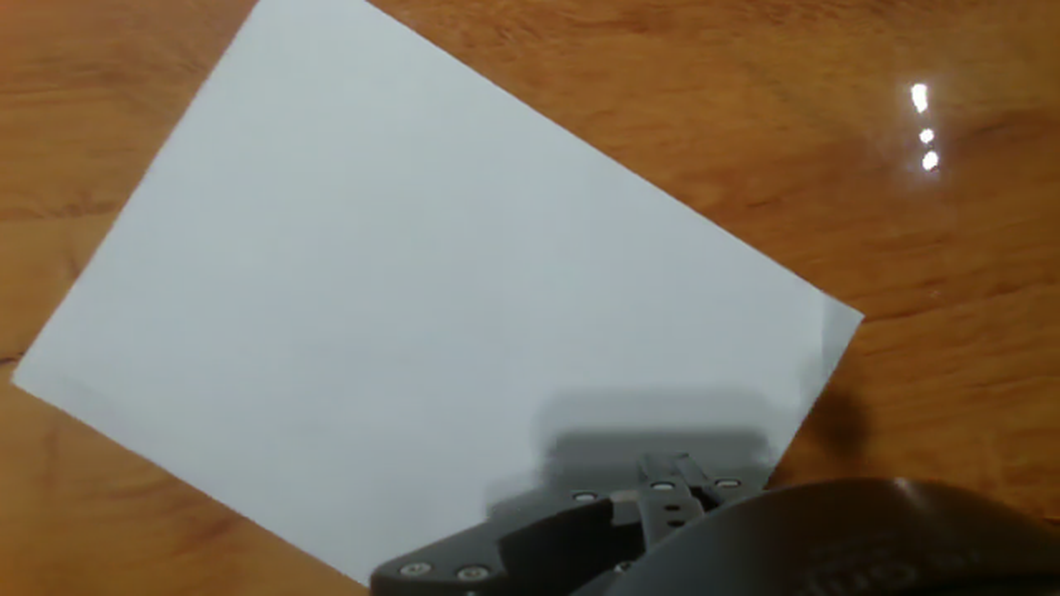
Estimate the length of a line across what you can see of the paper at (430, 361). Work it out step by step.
True size ~ 21.1 cm
Edges: (310, 552), (572, 138)
Apparent size = sqrt((572 - 310)**2 + (552 - 138)**2) = 490 px
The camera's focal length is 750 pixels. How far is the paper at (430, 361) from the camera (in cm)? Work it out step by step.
Distance from the camera = focal length * true size / apparent size = 750 * 21.1 / 490 = 32.3 cm
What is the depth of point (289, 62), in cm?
32.0
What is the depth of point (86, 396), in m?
0.312
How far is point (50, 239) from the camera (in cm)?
31.2
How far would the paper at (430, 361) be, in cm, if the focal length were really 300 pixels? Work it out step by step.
Distance from the camera = focal length * true size / apparent size = 300 * 21.1 / 490 = 12.9 cm
